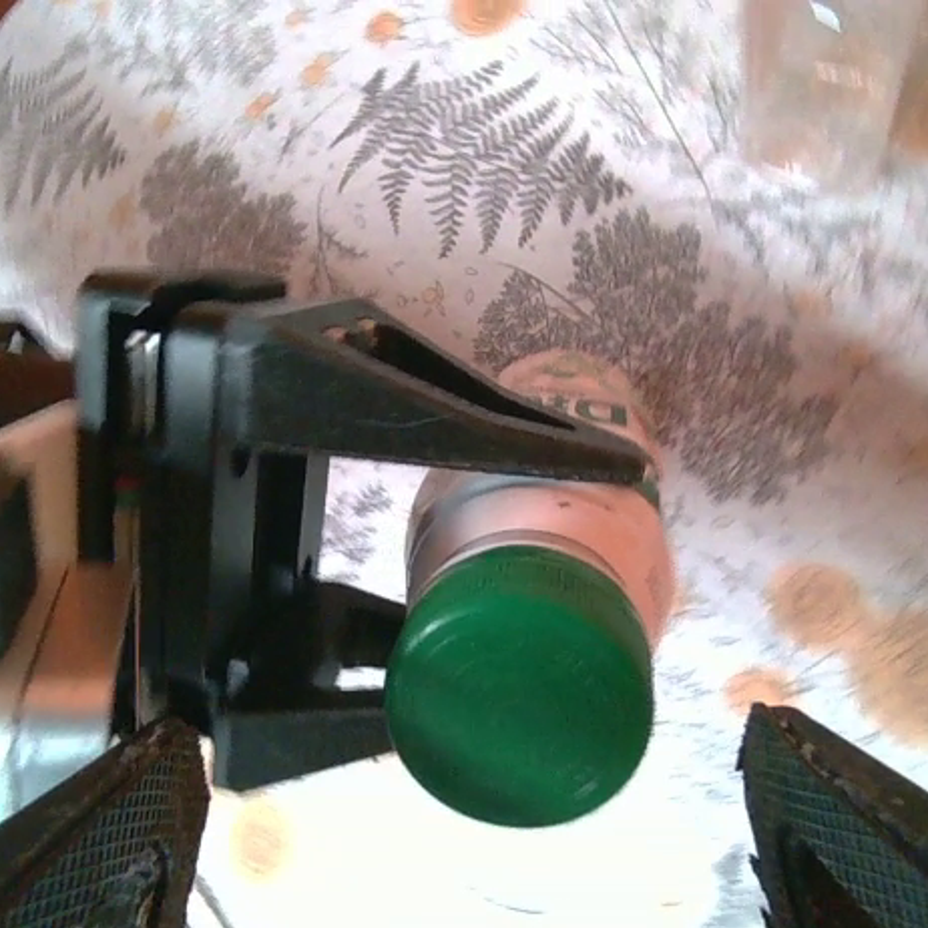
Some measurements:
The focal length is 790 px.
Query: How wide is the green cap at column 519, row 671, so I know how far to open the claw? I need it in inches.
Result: I'd say 1.5 in.
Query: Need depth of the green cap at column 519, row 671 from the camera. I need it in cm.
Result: Maybe 11.0 cm.
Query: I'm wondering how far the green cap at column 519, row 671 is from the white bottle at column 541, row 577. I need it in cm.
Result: 1.4 cm or so.
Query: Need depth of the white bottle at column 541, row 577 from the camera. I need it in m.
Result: It's roughly 0.112 m from the lens.
